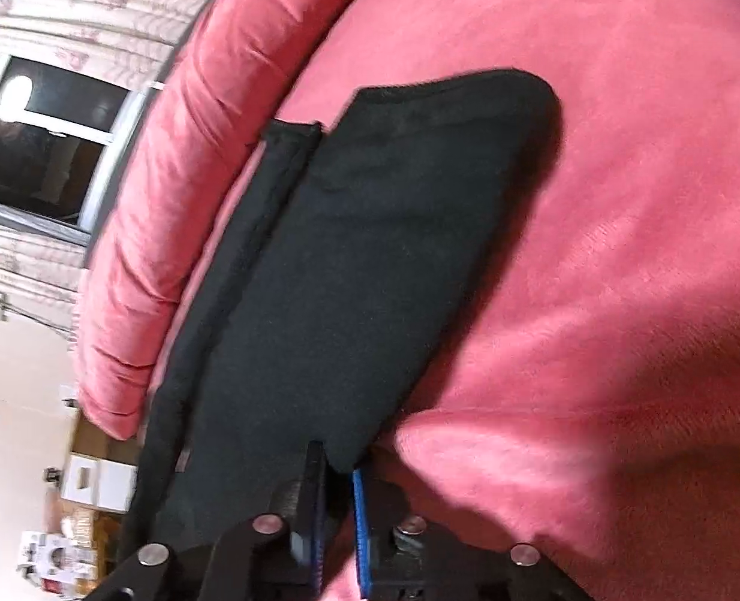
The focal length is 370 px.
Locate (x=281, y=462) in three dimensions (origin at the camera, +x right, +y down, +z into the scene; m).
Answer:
(-0.036, 0.067, 0.139)

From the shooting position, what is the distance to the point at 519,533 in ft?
0.247

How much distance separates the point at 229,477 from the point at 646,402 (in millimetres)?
195

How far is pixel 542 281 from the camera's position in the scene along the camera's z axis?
0.098 meters

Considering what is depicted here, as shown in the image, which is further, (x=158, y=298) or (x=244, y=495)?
(x=158, y=298)

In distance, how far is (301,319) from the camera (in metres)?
0.159

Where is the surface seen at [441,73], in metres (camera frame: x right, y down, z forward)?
(0.042, -0.128, 0.175)

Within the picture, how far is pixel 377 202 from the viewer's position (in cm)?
14.6

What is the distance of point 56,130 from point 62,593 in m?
2.209

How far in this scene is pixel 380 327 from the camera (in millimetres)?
122

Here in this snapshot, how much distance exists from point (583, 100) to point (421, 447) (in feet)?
0.437

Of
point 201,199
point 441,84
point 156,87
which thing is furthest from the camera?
point 156,87

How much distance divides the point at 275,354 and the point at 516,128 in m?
0.140

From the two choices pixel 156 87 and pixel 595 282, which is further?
pixel 156 87

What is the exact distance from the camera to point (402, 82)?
0.205 metres

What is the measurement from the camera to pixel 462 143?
121 millimetres

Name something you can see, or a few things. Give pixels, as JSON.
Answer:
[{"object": "dark window", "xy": [33, 134]}]

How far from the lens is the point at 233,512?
160 mm
